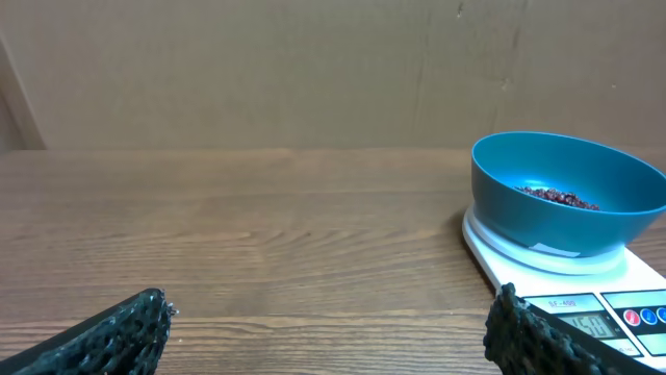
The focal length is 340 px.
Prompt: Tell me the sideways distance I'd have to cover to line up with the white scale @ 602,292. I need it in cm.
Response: Roughly 23.5 cm right for the white scale @ 602,292.

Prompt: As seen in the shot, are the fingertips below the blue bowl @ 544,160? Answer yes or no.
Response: Yes.

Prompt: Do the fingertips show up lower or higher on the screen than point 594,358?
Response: The fingertips are higher in the photo.

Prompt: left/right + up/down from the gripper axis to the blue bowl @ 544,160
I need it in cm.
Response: To line the gripper up with the blue bowl @ 544,160 in its own frame, it should move 25.0 cm right and 7.4 cm down.

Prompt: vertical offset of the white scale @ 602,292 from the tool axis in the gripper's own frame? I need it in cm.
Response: The up/down offset of the white scale @ 602,292 from the tool axis, in the end effector's frame, is 13.9 cm down.

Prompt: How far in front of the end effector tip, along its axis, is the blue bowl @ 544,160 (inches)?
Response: The blue bowl @ 544,160 is 11.9 in ahead.

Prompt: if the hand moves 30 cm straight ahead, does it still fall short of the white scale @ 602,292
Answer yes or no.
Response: No

